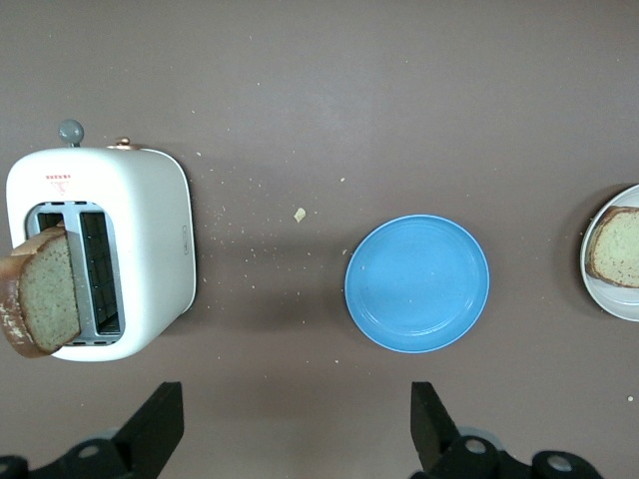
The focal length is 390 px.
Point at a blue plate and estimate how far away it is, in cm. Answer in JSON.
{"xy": [417, 285], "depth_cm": 55.1}
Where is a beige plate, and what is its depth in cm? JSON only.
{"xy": [608, 293], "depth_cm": 54.6}
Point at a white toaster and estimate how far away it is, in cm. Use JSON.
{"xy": [139, 249], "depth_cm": 38.9}
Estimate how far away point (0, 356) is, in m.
0.580
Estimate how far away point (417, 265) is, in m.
0.544
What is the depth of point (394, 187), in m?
0.529
